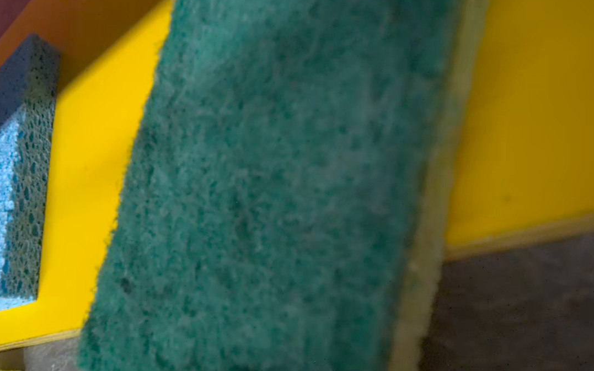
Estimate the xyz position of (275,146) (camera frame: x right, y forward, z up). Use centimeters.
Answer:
(-0.5, 7.4, 0.7)

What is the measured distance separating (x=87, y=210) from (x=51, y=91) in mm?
72

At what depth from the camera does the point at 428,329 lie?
0.08 meters

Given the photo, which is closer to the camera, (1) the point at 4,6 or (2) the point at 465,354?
(2) the point at 465,354

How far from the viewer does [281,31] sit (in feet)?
0.26

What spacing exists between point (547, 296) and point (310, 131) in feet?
0.16

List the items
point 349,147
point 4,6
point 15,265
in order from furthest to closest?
point 4,6
point 15,265
point 349,147

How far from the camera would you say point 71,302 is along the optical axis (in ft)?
0.38

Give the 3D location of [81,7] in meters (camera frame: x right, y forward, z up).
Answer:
(-0.104, 0.168, 0.082)

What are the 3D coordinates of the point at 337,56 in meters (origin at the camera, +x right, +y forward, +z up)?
(0.006, 0.072, 0.021)

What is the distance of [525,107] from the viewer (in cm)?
7.4

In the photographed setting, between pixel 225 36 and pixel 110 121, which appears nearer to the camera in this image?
pixel 225 36

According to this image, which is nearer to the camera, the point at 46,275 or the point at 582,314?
the point at 582,314

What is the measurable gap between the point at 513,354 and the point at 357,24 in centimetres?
6.0

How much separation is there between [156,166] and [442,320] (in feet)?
0.23

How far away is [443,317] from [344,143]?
3.9 cm

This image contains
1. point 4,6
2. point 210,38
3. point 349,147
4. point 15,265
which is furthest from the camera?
point 4,6

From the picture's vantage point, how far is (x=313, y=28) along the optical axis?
0.08 metres

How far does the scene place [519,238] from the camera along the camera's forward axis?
0.241ft

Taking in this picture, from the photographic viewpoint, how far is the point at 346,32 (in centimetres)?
7.3

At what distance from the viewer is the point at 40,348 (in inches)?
5.32

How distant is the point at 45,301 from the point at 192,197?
9.3cm

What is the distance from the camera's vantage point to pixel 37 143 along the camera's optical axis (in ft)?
0.47
